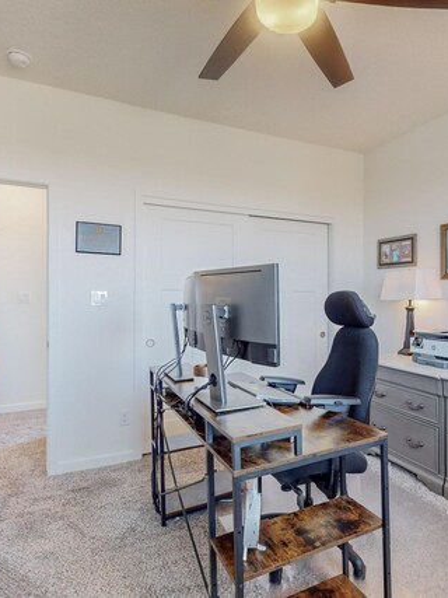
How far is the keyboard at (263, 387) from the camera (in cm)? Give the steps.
Edges: (226, 374), (297, 404)
Physical size: about 35.2 cm
Size in pixels = sqrt((297 - 226)^2 + (404 - 374)^2) = 77 px
Focal length: about 400 px
Depth = focal length * physical size / size in pixels = 400 * 35.2 / 77 = 182.9 cm
